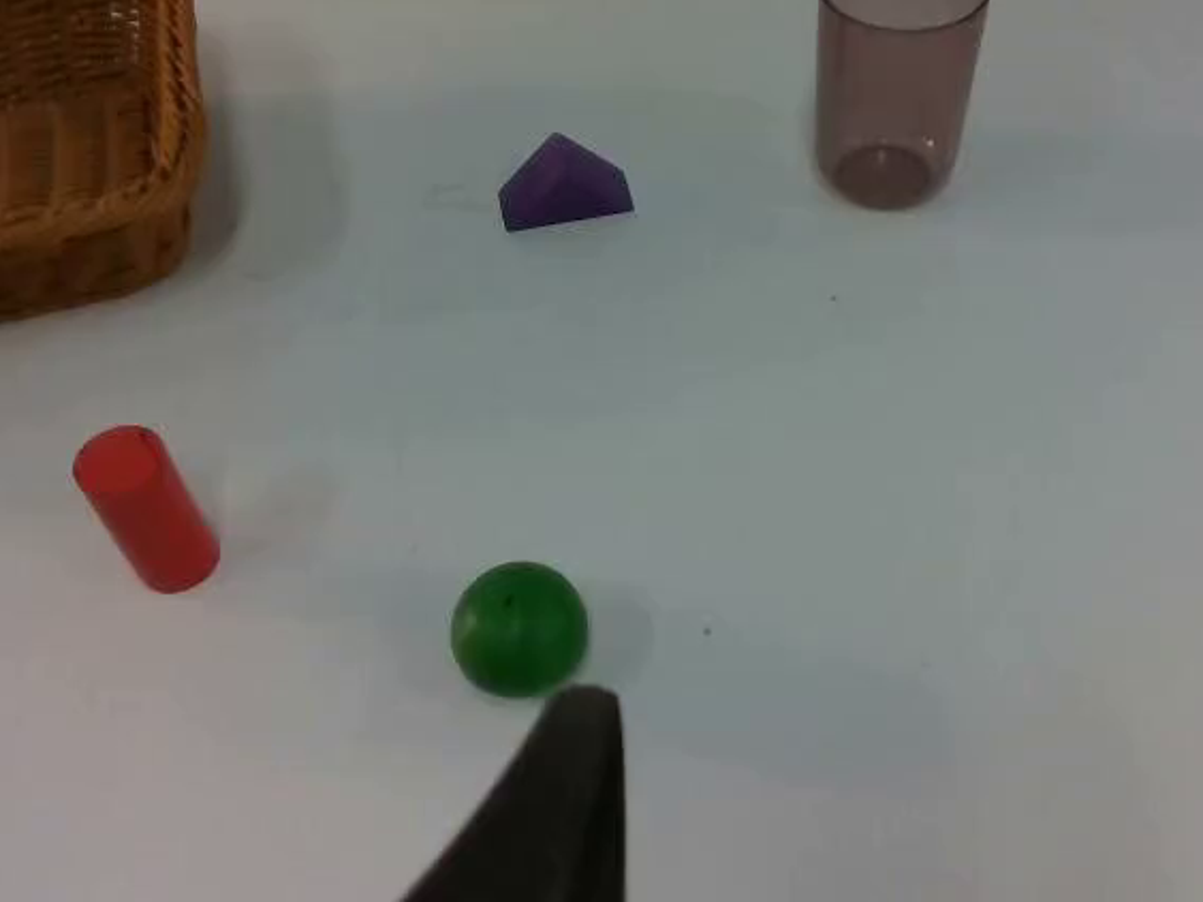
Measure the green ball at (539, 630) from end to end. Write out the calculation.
Real size ≈ 4.4 cm
Edges: (451, 630), (588, 630)
Size in the image = 588 − 451 = 137 px
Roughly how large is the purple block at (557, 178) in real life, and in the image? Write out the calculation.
Real size ≈ 5.4 cm
Edges: (501, 188), (619, 169)
Size in the image = √((619 − 501)² + (188 − 169)²) = 120 px
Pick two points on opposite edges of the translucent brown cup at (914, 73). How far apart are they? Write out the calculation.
Real size ≈ 6.3 cm
Edges: (817, 71), (973, 75)
Size in the image = √((973 − 817)² + (75 − 71)²) = 156 px
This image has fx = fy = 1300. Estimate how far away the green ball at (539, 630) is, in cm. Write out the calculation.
Distance from the camera = focal length × real size ÷ size in the image = 1300 × 4.4 ÷ 137 = 41.8 cm
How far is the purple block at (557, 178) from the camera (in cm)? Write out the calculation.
Distance from the camera = focal length × real size ÷ size in the image = 1300 × 5.4 ÷ 120 = 58.5 cm
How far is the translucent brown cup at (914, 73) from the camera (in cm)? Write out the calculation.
Distance from the camera = focal length × real size ÷ size in the image = 1300 × 6.3 ÷ 156 = 52.5 cm
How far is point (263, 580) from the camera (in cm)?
46.9
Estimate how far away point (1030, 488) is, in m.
0.480
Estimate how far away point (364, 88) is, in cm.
65.7
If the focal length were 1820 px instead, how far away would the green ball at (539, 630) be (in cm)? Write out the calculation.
Distance from the camera = focal length × real size ÷ size in the image = 1820 × 4.4 ÷ 137 = 58.5 cm
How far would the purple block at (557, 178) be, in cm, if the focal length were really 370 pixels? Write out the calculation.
Distance from the camera = focal length × real size ÷ size in the image = 370 × 5.4 ÷ 120 = 16.7 cm
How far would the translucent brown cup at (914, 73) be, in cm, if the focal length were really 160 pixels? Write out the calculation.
Distance from the camera = focal length × real size ÷ size in the image = 160 × 6.3 ÷ 156 = 6.5 cm
